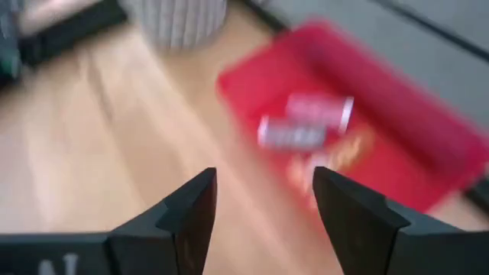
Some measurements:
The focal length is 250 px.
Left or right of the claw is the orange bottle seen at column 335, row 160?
Right.
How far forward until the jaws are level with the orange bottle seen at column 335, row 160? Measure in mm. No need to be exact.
108 millimeters.
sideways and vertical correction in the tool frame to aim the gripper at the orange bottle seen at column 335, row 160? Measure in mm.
Right 72 millimeters and down 42 millimeters.
